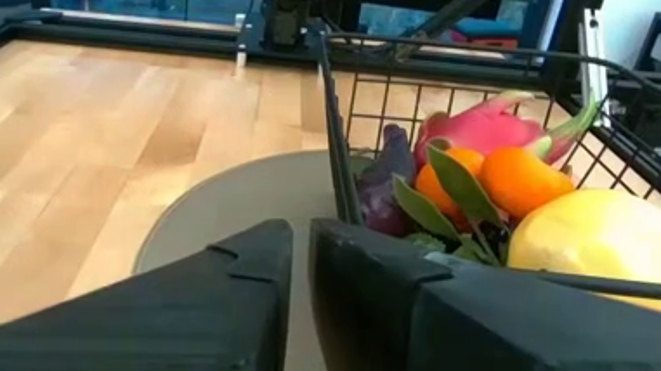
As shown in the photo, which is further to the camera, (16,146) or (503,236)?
(16,146)

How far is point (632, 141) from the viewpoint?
74.4cm

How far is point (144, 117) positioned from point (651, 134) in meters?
0.650

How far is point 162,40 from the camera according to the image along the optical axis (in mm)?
889

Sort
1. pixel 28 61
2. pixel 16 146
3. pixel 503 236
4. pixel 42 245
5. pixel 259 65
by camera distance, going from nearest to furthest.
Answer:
pixel 503 236, pixel 42 245, pixel 16 146, pixel 28 61, pixel 259 65

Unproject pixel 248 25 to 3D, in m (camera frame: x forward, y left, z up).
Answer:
(0.955, 0.143, 0.280)

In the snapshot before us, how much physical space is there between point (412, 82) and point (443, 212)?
0.557 m

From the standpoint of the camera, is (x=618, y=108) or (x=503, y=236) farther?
(x=618, y=108)

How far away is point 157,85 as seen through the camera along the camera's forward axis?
2.420ft

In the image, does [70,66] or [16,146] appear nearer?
[16,146]

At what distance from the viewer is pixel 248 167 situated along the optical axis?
0.550m

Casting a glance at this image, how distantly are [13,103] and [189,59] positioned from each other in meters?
0.319

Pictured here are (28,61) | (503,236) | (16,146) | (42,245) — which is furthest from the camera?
(28,61)

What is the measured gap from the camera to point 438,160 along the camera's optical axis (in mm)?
317

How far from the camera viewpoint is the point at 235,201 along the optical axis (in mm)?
484

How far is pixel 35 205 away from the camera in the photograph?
1.414 ft

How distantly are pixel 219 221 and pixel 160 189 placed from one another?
0.076m

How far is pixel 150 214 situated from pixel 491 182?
272 mm

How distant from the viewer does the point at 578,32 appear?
81.1 cm

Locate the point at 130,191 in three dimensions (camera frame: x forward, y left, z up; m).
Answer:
(0.477, 0.176, -0.006)

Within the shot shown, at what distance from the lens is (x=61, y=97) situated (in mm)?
646

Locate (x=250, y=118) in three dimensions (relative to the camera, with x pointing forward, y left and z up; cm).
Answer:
(67.7, 9.9, 8.2)

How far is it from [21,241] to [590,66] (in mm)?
644
